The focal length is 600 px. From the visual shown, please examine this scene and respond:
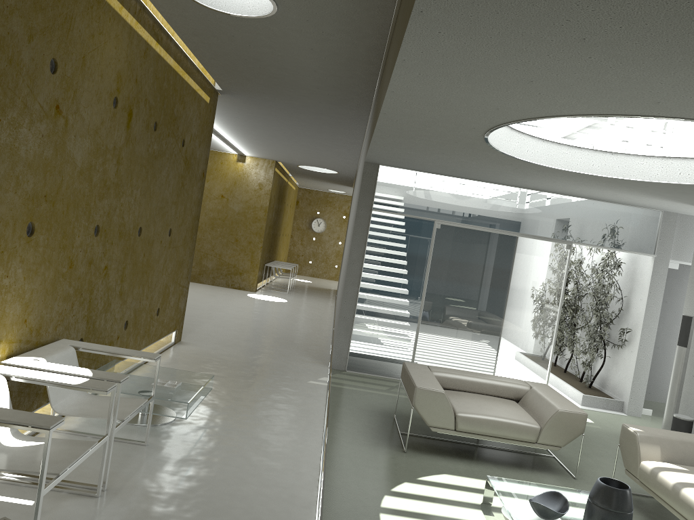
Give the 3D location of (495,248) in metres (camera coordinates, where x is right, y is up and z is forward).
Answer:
(1.90, 0.14, 7.70)

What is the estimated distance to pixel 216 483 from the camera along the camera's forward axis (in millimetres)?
3891

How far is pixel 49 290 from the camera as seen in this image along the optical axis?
4039mm

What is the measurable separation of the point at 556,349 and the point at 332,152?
550 centimetres

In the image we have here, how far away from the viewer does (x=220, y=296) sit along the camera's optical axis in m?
13.1

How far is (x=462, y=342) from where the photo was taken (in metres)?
7.75

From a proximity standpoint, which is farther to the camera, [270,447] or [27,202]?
[270,447]

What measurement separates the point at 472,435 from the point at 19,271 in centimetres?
363

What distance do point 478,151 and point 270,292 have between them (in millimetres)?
10546

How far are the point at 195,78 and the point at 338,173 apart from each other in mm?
8963

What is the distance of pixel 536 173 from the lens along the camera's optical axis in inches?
252

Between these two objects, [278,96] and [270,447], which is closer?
[270,447]

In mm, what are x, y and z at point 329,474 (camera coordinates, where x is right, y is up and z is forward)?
(-129, -1549, 4327)

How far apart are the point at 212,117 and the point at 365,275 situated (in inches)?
112

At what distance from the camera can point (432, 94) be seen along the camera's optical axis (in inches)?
151

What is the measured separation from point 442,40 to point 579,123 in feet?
8.87

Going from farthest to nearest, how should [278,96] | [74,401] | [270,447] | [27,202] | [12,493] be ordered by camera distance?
[278,96], [270,447], [74,401], [27,202], [12,493]

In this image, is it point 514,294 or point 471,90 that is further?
point 514,294

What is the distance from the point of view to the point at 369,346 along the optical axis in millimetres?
7774

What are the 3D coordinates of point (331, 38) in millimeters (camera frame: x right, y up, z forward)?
(-131, 1820, 4944)

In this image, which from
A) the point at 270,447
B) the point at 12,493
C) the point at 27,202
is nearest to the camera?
the point at 12,493

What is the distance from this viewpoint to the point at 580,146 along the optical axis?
582 centimetres

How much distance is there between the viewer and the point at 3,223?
3.37 m
